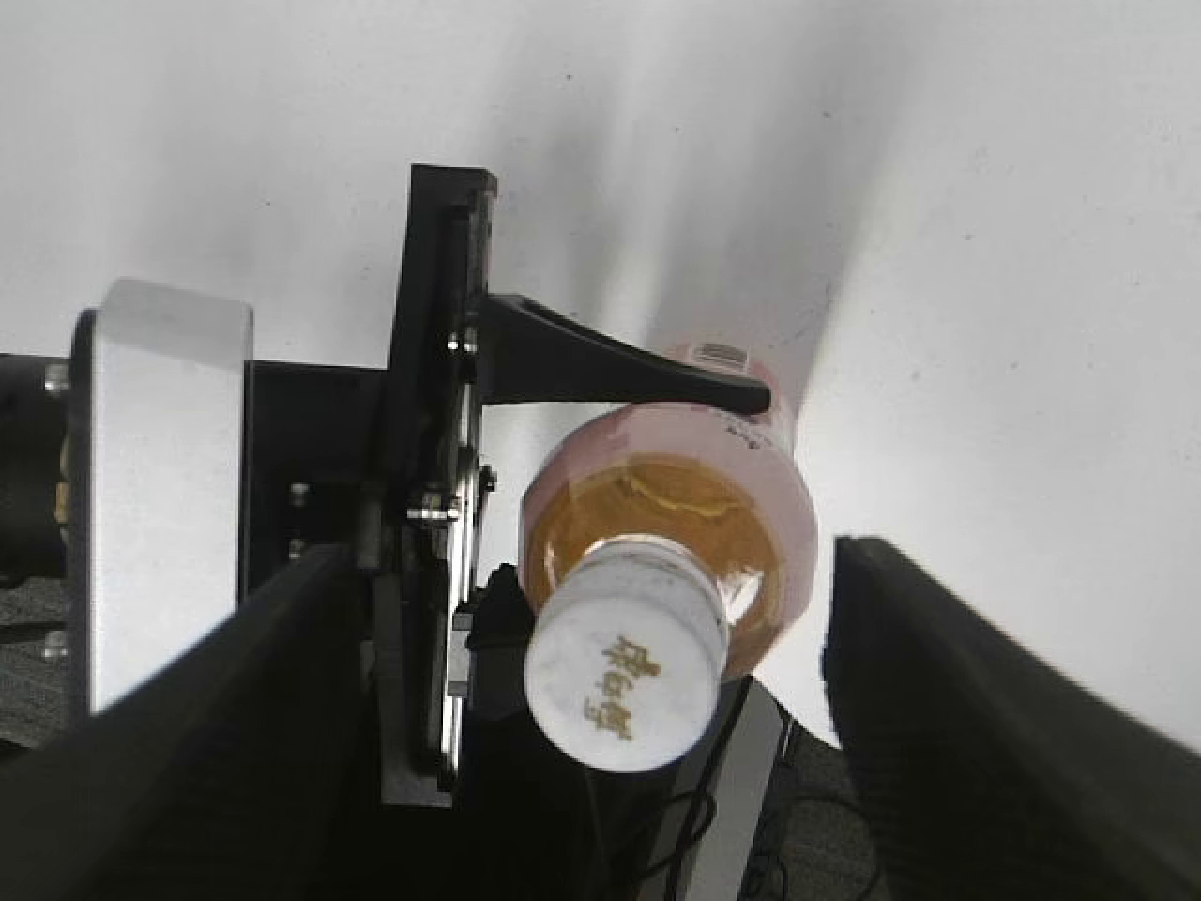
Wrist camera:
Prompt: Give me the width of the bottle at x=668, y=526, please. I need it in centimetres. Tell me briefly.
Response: The estimated width of the bottle at x=668, y=526 is 5.7 cm.

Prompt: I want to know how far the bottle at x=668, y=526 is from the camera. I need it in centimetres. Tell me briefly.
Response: The depth of the bottle at x=668, y=526 is 16.9 cm.

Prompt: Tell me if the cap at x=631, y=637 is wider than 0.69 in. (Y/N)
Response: Y.

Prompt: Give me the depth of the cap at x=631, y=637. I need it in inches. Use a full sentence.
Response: The cap at x=631, y=637 appears at a camera distance of 5.1 in.

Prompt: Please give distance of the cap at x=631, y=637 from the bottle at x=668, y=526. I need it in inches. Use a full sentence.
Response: The segment joining the cap at x=631, y=637 and the bottle at x=668, y=526 has a length of 1.6 in.

